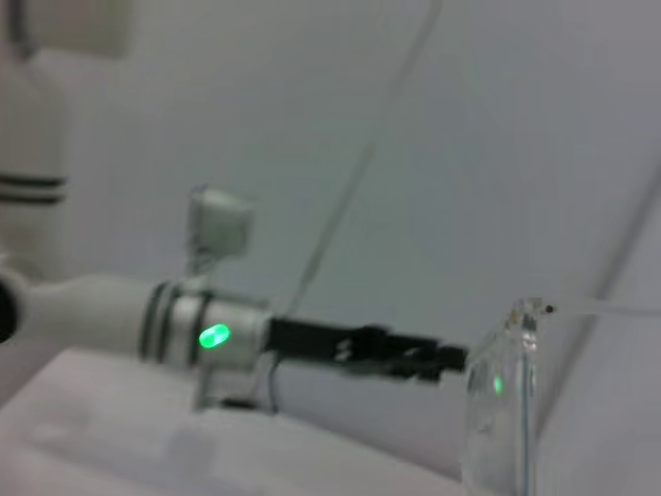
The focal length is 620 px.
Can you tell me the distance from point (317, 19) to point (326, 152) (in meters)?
0.157

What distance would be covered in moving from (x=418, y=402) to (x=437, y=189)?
308mm

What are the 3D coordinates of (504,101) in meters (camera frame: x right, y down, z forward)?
(0.209, -0.186, 0.788)

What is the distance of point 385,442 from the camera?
891 millimetres

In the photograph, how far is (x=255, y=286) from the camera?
824mm

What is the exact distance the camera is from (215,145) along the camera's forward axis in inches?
30.88

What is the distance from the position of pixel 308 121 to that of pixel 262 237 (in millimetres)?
160

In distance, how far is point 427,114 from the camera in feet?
2.555

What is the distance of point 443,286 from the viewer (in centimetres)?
82.5

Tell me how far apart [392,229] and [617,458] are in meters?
0.376

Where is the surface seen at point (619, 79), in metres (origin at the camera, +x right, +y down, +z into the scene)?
(0.359, -0.218, 0.805)

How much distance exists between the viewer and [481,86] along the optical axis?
30.73 inches

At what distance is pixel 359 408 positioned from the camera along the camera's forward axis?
2.896 feet

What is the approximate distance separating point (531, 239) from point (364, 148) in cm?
25.2

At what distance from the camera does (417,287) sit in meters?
0.821

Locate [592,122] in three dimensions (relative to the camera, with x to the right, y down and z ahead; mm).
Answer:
(326, -164, 807)

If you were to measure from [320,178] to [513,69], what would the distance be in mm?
274

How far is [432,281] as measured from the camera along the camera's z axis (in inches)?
32.35
